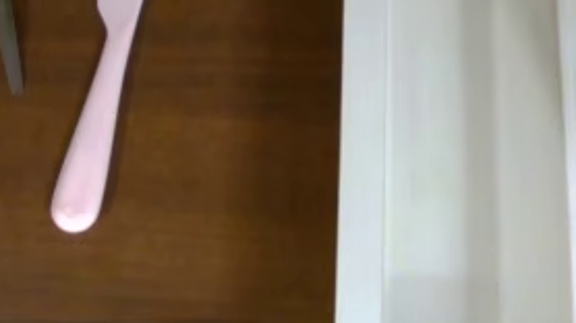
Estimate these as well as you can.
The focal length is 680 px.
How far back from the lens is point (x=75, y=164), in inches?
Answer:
I'd estimate 12.0 inches.
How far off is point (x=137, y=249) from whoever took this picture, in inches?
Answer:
Roughly 12.0 inches.
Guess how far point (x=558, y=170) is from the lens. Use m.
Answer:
Around 0.270 meters.
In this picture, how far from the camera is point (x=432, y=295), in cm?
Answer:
I'd estimate 30.6 centimeters.
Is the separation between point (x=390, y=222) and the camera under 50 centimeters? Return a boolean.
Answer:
true
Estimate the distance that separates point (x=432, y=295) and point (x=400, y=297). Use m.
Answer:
Straight line: 0.014 meters.
